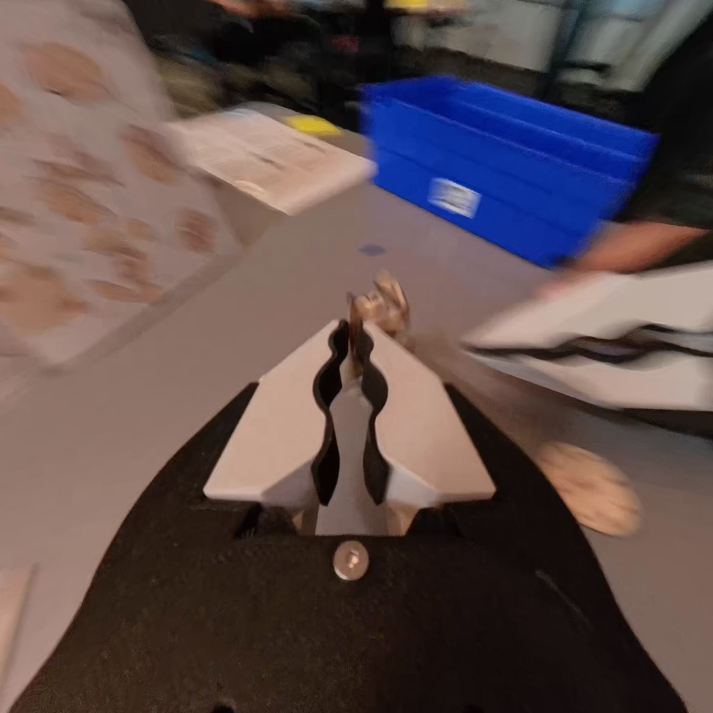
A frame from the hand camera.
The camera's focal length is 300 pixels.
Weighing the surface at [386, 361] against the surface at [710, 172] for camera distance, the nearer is the surface at [386, 361].
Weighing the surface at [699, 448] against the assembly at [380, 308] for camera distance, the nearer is the assembly at [380, 308].
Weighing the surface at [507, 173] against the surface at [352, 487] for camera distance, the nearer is the surface at [352, 487].
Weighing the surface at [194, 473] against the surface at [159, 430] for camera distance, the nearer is the surface at [194, 473].
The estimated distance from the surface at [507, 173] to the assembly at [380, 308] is 28 centimetres.
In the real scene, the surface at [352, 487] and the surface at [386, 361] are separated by 11 centimetres, point to point.
